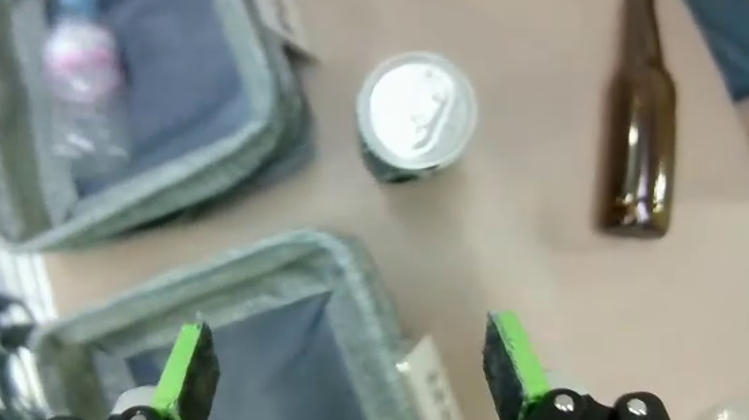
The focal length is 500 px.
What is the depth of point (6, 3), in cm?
37.1
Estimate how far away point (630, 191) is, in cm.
28.5
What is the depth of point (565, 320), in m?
0.317
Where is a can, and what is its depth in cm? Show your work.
Pixel: (417, 99)
Edge pixels: (359, 124), (477, 107)
Size in the image = √((477 − 359)² + (124 − 107)²) = 119 px
Physical size ≈ 5.6 cm
Distance = focal length × physical size / size in the image = 500 × 5.6 / 119 = 23.5 cm
